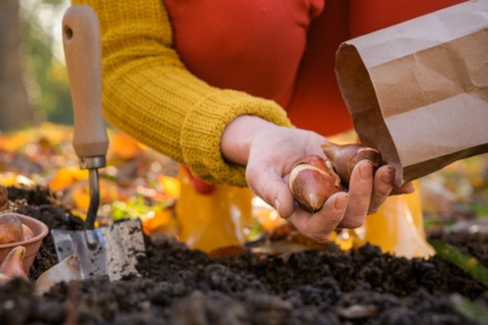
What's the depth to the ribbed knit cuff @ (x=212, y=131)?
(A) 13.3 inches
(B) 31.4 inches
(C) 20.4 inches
B
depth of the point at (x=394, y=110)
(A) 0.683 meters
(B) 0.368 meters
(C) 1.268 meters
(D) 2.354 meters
A
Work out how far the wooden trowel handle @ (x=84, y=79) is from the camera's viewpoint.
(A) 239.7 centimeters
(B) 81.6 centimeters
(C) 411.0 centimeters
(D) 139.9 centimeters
B
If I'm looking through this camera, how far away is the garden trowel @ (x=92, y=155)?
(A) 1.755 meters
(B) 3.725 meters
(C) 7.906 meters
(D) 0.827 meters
D
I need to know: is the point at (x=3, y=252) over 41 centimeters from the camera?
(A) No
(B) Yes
B
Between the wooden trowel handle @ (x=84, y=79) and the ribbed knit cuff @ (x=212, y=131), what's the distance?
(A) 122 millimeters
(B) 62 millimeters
A
